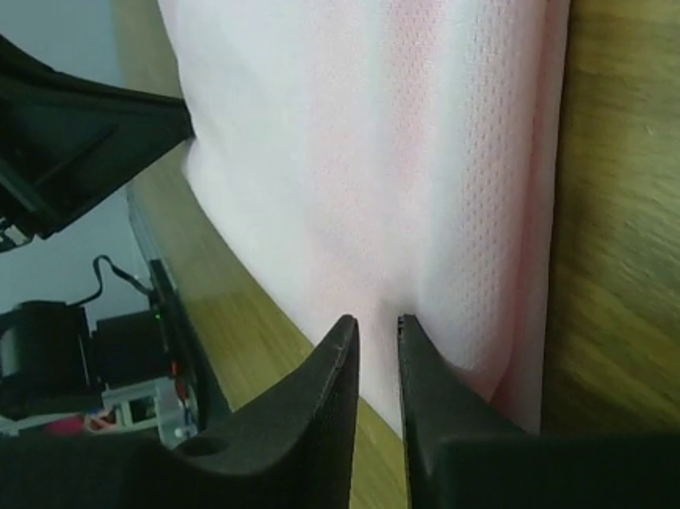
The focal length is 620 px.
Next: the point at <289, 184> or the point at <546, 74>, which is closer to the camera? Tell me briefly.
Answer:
The point at <546, 74>, by the look of it.
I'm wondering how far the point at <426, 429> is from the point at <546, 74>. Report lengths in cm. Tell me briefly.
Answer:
Looks like 5.7 centimetres.
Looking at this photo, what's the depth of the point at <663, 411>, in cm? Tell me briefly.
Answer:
It's about 8.7 centimetres away.
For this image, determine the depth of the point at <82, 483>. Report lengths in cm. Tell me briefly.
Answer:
Estimated at 3.4 centimetres.
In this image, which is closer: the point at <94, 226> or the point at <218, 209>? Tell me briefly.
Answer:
It looks like the point at <218, 209> is nearer.
